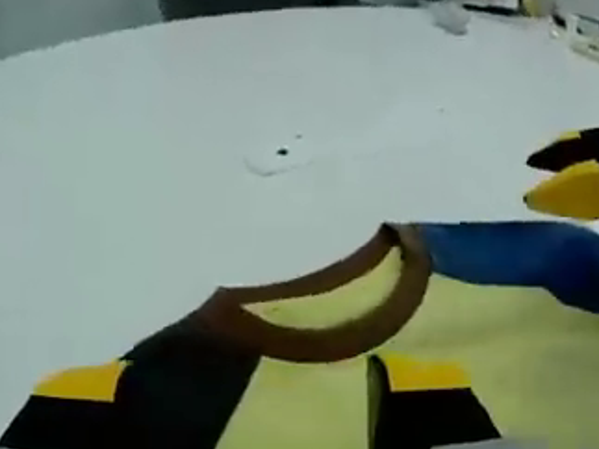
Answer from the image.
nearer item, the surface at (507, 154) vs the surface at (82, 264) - The surface at (82, 264).
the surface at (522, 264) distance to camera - 24.3 cm.
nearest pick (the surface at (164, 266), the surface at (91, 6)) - The surface at (164, 266).
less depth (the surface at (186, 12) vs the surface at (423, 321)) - The surface at (423, 321).
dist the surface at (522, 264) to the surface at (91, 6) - 93.6 cm.
